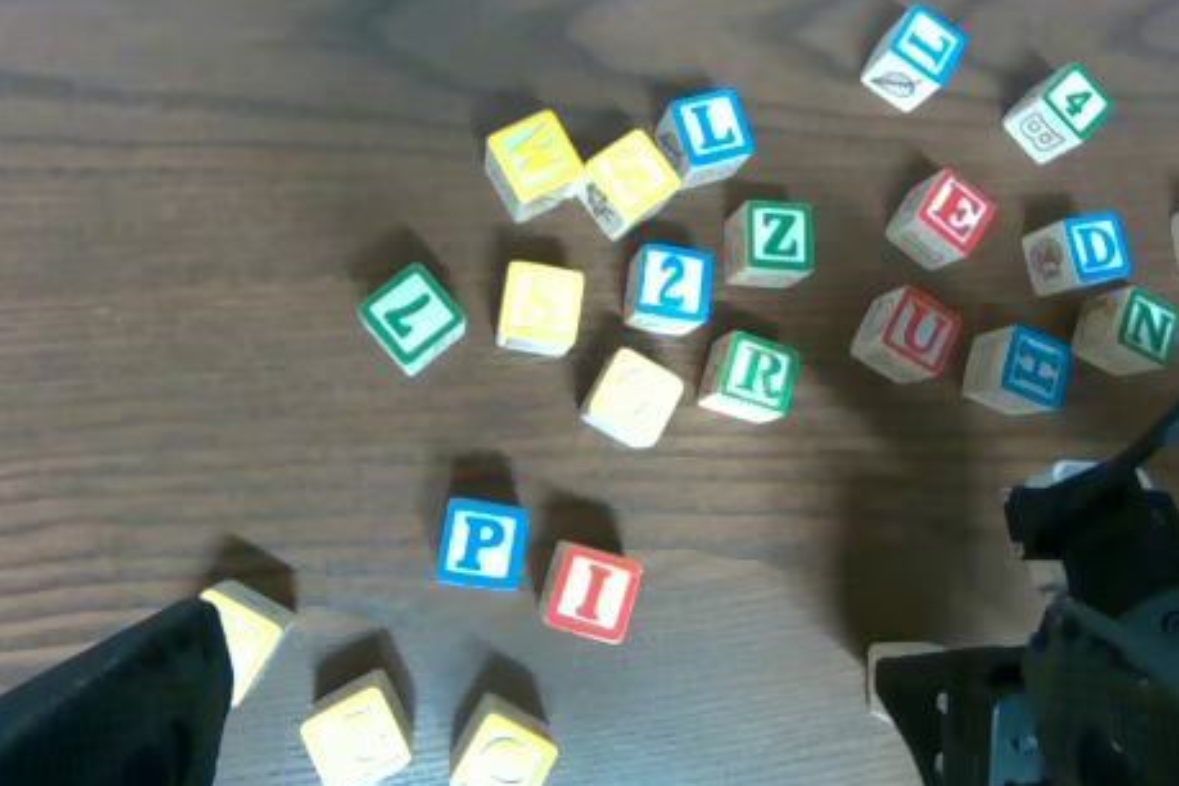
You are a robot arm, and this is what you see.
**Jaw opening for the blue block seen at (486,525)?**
3.0 cm

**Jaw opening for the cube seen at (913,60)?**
3.5 cm

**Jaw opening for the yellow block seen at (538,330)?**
3.1 cm

